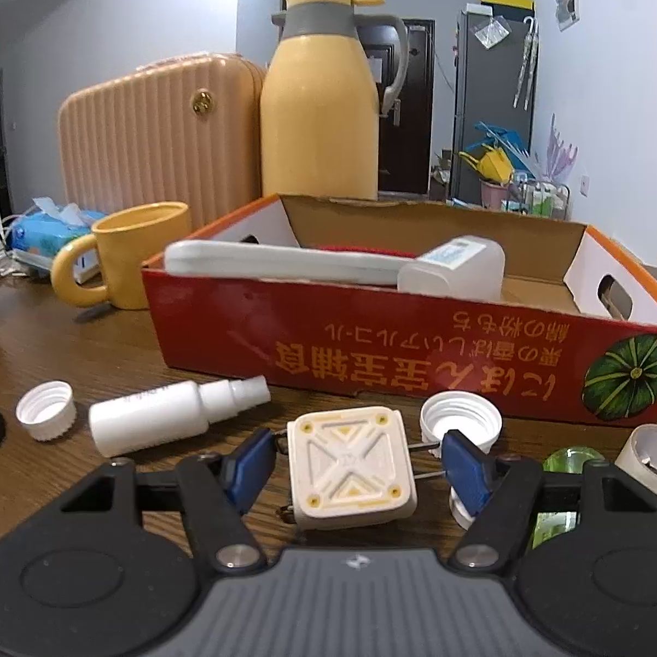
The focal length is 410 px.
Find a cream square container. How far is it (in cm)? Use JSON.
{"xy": [350, 469], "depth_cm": 12.4}
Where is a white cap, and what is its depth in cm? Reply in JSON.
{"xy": [45, 410], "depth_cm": 19.4}
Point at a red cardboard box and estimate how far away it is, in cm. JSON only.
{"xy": [413, 351], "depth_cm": 20.6}
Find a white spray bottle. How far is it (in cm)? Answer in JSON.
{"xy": [167, 422], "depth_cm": 18.3}
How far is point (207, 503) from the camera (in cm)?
7.2
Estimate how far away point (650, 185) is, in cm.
97.3
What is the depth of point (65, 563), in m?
0.04
